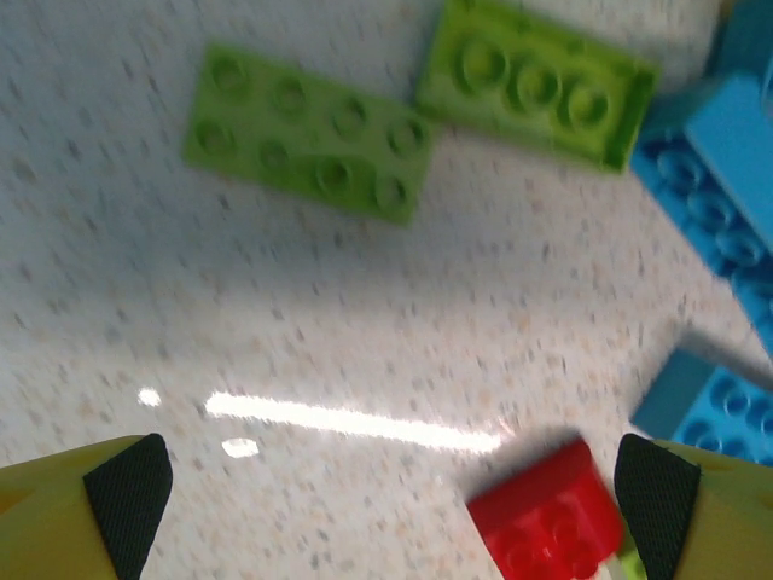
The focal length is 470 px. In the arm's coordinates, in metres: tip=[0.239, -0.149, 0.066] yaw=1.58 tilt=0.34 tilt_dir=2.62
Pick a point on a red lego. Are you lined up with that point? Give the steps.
Red lego: pixel (548, 525)
Going straight down, the gripper lands at: (361, 366)
Error right in the image ~ 0.058 m
Error up in the image ~ -0.050 m
Image right, in the arm's axes = (cos(yaw), sin(yaw)) = (cos(1.58), sin(1.58)) = (-0.009, 1.000)
Image up, in the arm's axes = (-sin(yaw), cos(yaw)) = (-1.000, -0.009)
Move = error right * image right + error up * image up = 0.058 * (-0.009, 1.000) + (-0.050) * (-1.000, -0.009) = (0.049, 0.058) m
Target = tip + move = (0.239, -0.149) + (0.049, 0.058) = (0.288, -0.091) m
Length of the move = sqrt(0.049**2 + 0.058**2) = 0.076 m
Lined up (within 0.02 m)? 0.076 >= 0.02, so no
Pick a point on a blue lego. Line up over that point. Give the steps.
Blue lego: pixel (702, 405)
Going straight down, the gripper lands at: (361, 366)
Error right in the image ~ 0.106 m
Error up in the image ~ -0.012 m
Image right, in the arm's axes = (cos(yaw), sin(yaw)) = (cos(1.58), sin(1.58)) = (-0.009, 1.000)
Image up, in the arm's axes = (-sin(yaw), cos(yaw)) = (-1.000, -0.009)
Move = error right * image right + error up * image up = 0.106 * (-0.009, 1.000) + (-0.012) * (-1.000, -0.009) = (0.011, 0.106) m
Target = tip + move = (0.239, -0.149) + (0.011, 0.106) = (0.250, -0.043) m
Length of the move = sqrt(0.011**2 + 0.106**2) = 0.107 m
Already lined up (within 0.02 m)? 0.107 >= 0.02, so no
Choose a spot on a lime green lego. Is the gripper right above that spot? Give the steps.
Lime green lego: pixel (511, 75)
Going straight down, the gripper lands at: (361, 366)
Error right in the image ~ 0.041 m
Error up in the image ~ 0.086 m
Image right, in the arm's axes = (cos(yaw), sin(yaw)) = (cos(1.58), sin(1.58)) = (-0.009, 1.000)
Image up, in the arm's axes = (-sin(yaw), cos(yaw)) = (-1.000, -0.009)
Move = error right * image right + error up * image up = 0.041 * (-0.009, 1.000) + 0.086 * (-1.000, -0.009) = (-0.086, 0.040) m
Target = tip + move = (0.239, -0.149) + (-0.086, 0.040) = (0.153, -0.109) m
Length of the move = sqrt((-0.086)**2 + 0.040**2) = 0.095 m
Lined up (within 0.02 m)? 0.095 >= 0.02, so no
